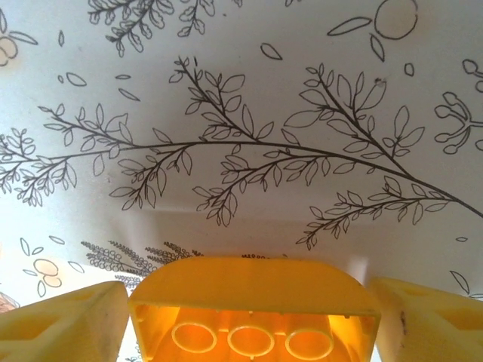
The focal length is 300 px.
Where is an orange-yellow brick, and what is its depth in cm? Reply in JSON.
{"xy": [253, 290], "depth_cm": 7.7}
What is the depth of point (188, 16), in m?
0.067
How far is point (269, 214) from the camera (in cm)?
8.7
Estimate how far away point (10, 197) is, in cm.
9.3
